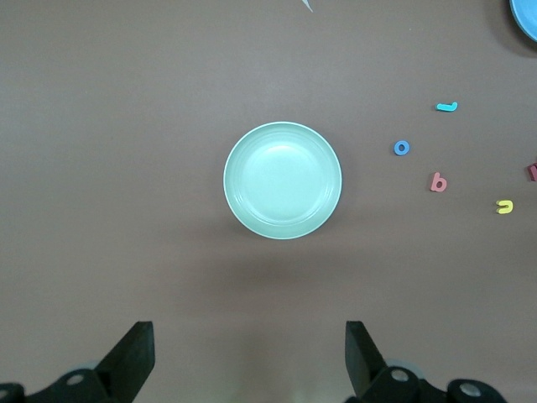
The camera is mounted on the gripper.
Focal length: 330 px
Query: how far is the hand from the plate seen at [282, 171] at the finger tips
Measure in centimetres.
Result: roughly 41.5 cm
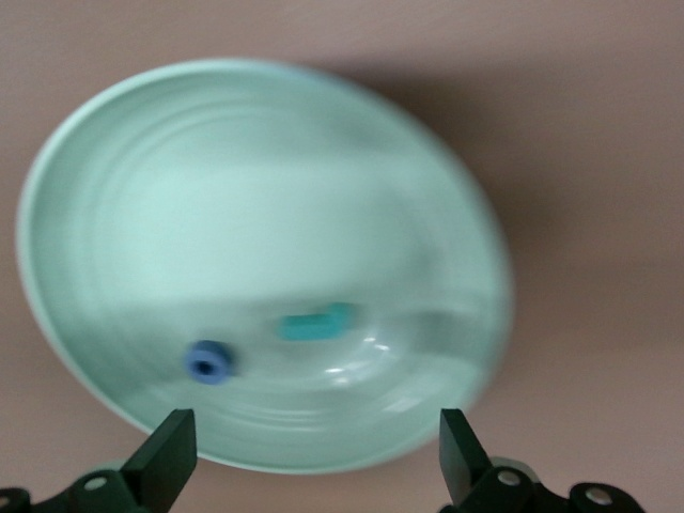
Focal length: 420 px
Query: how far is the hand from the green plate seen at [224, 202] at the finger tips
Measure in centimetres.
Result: roughly 9.6 cm
